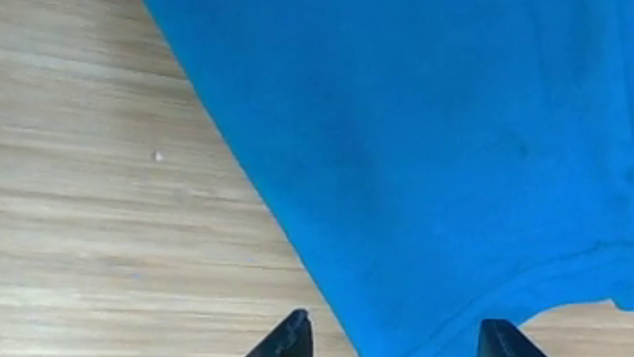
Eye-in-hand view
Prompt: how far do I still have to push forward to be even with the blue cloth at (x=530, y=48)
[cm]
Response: approx. 7.3 cm

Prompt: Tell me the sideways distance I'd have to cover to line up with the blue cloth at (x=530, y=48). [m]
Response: right 0.032 m

